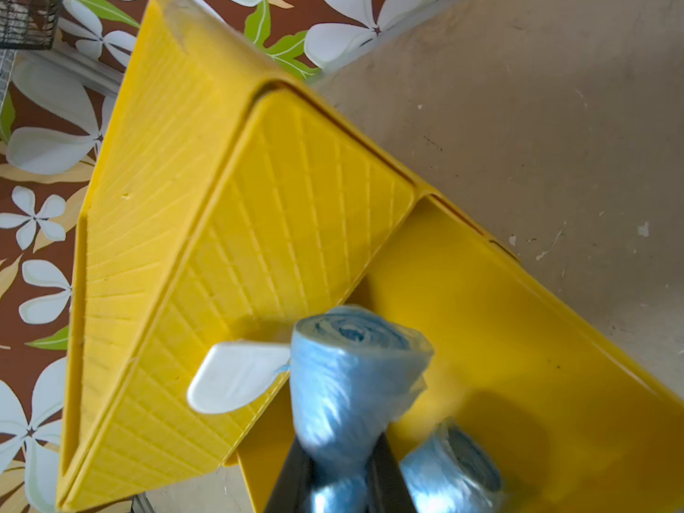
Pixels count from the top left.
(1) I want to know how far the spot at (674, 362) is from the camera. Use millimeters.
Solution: 173 millimeters.
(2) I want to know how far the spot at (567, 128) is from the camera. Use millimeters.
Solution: 232 millimeters.
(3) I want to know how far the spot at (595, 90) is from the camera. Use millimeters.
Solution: 224 millimeters.
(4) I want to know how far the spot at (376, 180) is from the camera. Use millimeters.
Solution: 105 millimeters.
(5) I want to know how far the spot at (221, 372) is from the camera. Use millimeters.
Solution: 111 millimeters.
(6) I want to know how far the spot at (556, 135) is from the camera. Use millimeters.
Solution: 235 millimeters.
